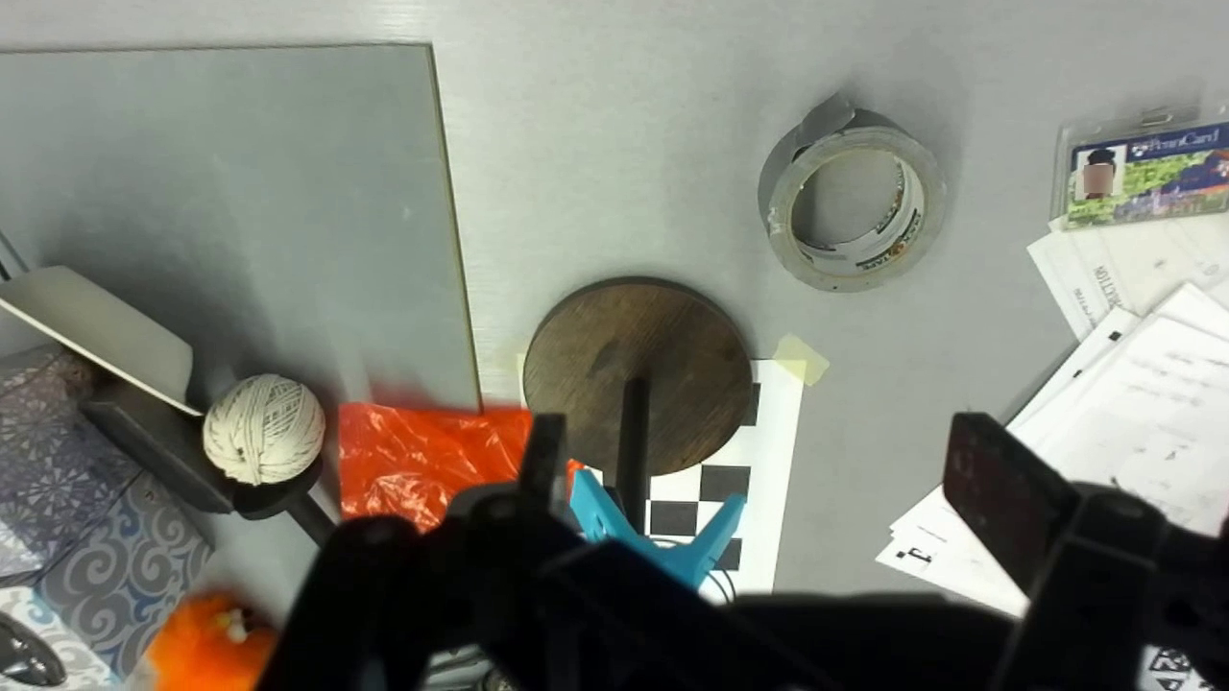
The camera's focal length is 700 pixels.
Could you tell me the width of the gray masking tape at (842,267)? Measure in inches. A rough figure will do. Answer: 4 in
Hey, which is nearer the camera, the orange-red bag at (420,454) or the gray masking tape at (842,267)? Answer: The gray masking tape
